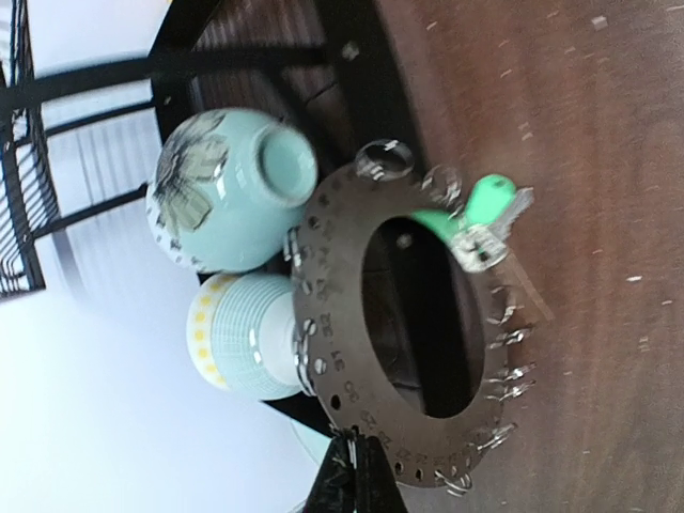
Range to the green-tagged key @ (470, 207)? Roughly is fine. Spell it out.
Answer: nineteen centimetres
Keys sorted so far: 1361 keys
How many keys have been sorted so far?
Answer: 1361 keys
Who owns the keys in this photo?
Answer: Can't tell from the photo.
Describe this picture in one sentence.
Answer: A numbered metal ring with small hooks and green-topped keys rests near a brown wood-look surface, beside a floral bowl, a yellow-dotted cup and a black metal rack.
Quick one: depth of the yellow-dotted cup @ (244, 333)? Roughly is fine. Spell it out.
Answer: twenty-five centimetres
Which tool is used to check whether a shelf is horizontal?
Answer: A spirit level
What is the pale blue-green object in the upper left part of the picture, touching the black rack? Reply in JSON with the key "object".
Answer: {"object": "bowl"}
